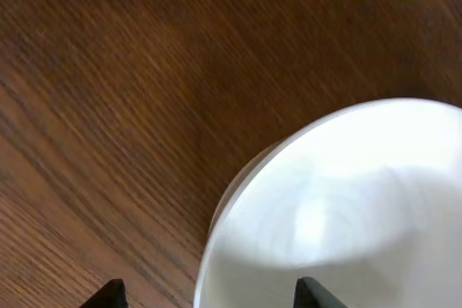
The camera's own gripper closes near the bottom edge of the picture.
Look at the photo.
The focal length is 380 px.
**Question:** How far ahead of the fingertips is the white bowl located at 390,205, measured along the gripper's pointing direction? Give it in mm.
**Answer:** Around 66mm to go.

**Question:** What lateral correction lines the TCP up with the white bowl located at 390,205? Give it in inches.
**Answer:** It comes to 3.0in right.

